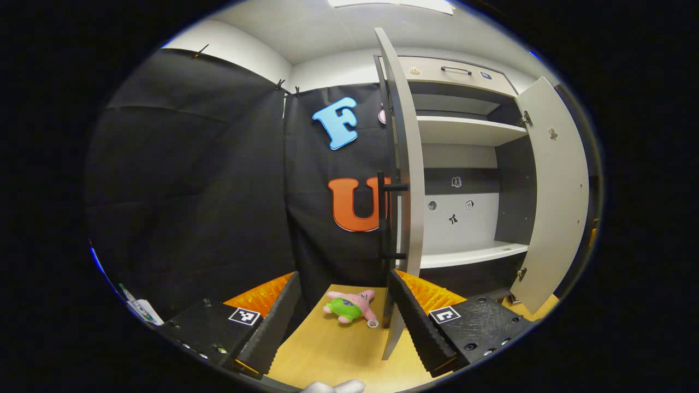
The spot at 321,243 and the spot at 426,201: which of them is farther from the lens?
spot at 321,243

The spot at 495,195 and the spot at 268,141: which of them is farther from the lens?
spot at 268,141

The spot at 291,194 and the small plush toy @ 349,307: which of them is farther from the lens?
spot at 291,194

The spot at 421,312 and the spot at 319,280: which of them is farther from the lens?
spot at 319,280

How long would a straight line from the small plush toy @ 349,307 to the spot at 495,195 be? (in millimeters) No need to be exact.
781

